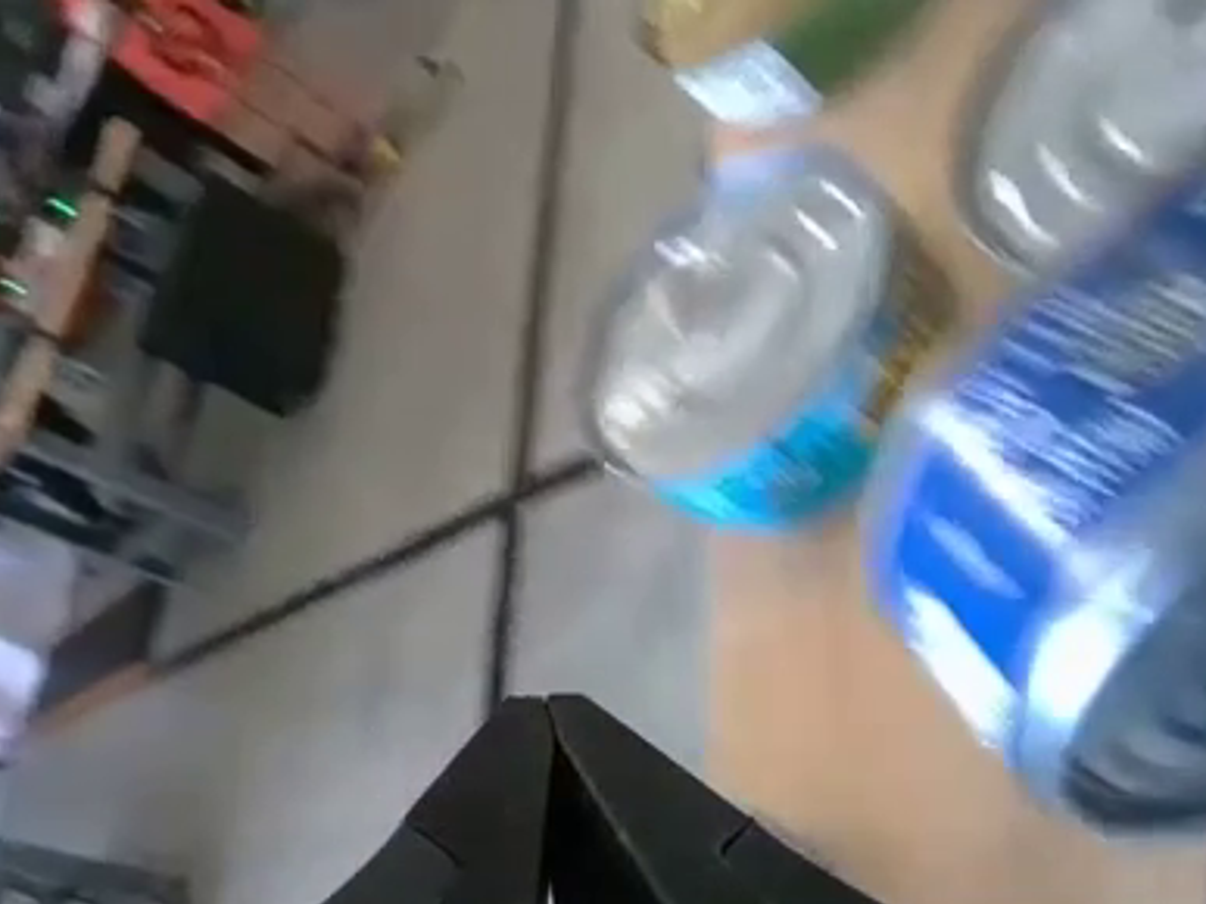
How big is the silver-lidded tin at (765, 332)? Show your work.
Actual size ≈ 7.9 cm
Edges: (673, 504), (855, 166)
Size in pixels = sqrt((855 - 673)^2 + (504 - 166)^2) = 384 px
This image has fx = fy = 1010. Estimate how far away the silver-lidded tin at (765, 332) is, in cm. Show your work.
Distance from the camera = focal length * actual size / size in pixels = 1010 * 7.9 / 384 = 20.8 cm
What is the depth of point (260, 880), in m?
2.49
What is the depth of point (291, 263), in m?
3.38
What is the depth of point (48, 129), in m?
3.77
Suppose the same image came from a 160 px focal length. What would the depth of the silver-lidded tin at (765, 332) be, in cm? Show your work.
Distance from the camera = focal length * actual size / size in pixels = 160 * 7.9 / 384 = 3.3 cm
